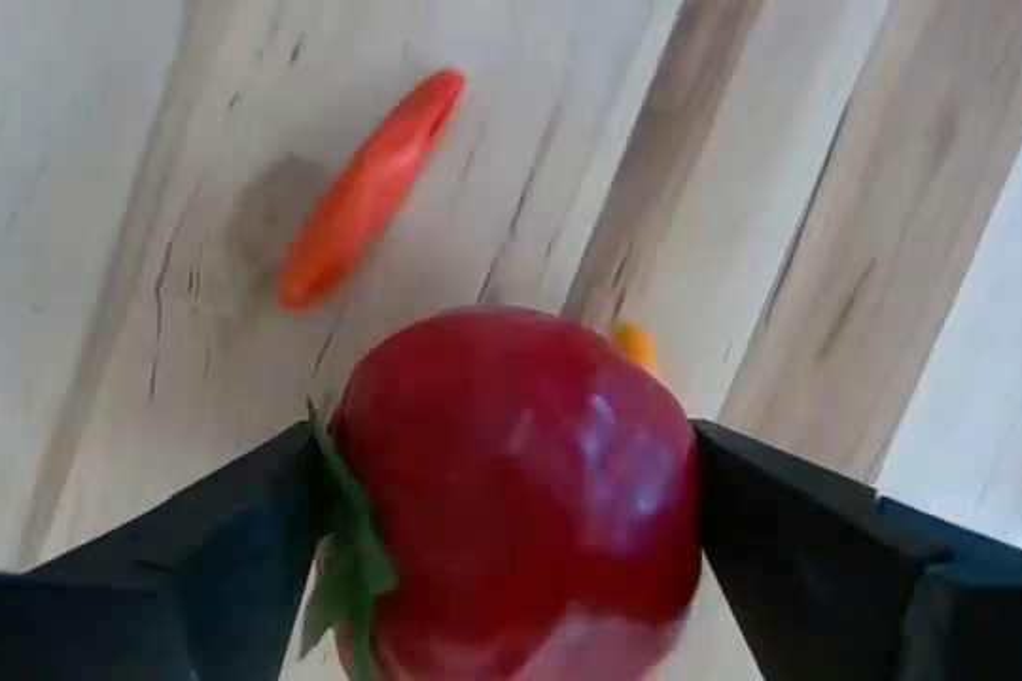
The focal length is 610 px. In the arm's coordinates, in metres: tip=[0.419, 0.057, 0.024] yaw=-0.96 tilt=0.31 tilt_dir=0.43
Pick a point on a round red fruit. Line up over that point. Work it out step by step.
Round red fruit: at (500, 494)
Spot straight below the gripper: (516, 444)
Gap right in the picture ≈ -0.007 m
Gap up in the picture ≈ 0.000 m
Picture right, in the arm's axes = (cos(yaw), sin(yaw)) = (cos(-0.96), sin(-0.96)) = (0.574, -0.819)
Picture up, in the arm's axes = (-sin(yaw), cos(yaw)) = (0.819, 0.574)
Move = gap right × picture right + gap up × picture up = -0.007 × (0.574, -0.819) + 0.000 × (0.819, 0.574) = (-0.004, 0.006) m
Goal = tip + move = (0.419, 0.057) + (-0.004, 0.006) = (0.415, 0.063) m
Distance to move = √((-0.004)² + 0.006²) = 0.007 m
Lined up before the move (within 0.02 m)? 0.007 < 0.02, so yes
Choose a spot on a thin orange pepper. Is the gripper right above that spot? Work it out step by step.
Thin orange pepper: at (370, 186)
Spot straight below the gripper: (516, 444)
Gap right in the picture ≈ -0.027 m
Gap up in the picture ≈ 0.048 m
Picture right, in the arm's axes = (cos(yaw), sin(yaw)) = (cos(-0.96), sin(-0.96)) = (0.574, -0.819)
Picture up, in the arm's axes = (-sin(yaw), cos(yaw)) = (0.819, 0.574)
Move = gap right × picture right + gap up × picture up = -0.027 × (0.574, -0.819) + 0.048 × (0.819, 0.574) = (0.024, 0.050) m
Goal = tip + move = (0.419, 0.057) + (0.024, 0.050) = (0.443, 0.107) m
Distance to move = √(0.024² + 0.050²) = 0.055 m
Lined up (within 0.02 m)? 0.055 ≥ 0.02, so no
